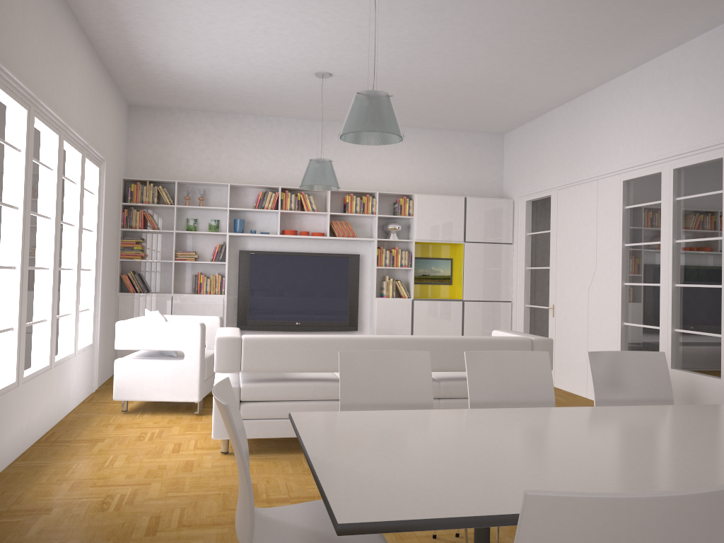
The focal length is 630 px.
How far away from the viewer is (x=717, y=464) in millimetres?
2028

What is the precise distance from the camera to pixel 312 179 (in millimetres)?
6622

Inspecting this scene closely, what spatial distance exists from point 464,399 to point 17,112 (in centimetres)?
377

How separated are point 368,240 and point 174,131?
3.01 m

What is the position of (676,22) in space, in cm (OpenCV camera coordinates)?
(265, -198, 527)

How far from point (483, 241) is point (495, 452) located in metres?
7.01

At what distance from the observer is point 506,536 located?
10.5 feet

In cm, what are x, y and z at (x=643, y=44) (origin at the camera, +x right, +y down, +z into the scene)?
(259, -196, 577)

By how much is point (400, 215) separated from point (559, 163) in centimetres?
222

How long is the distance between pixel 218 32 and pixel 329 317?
13.8 feet

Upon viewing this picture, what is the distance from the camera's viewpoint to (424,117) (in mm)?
8541

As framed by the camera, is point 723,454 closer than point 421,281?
Yes

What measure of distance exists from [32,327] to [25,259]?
25.7 inches

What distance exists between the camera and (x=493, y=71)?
260 inches

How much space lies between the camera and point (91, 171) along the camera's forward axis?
648 cm

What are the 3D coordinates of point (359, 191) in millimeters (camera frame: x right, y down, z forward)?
(-34, -916, 8647)

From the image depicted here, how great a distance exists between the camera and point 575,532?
1123 mm

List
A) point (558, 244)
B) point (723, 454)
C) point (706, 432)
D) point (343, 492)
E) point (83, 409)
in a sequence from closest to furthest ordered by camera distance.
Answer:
point (343, 492) → point (723, 454) → point (706, 432) → point (83, 409) → point (558, 244)

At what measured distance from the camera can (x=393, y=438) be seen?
88.3 inches

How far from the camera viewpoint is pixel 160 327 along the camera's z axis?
567 centimetres

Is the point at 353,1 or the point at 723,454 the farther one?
the point at 353,1

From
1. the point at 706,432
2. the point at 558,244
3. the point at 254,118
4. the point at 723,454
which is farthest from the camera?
the point at 254,118

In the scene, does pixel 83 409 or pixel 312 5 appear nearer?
pixel 312 5
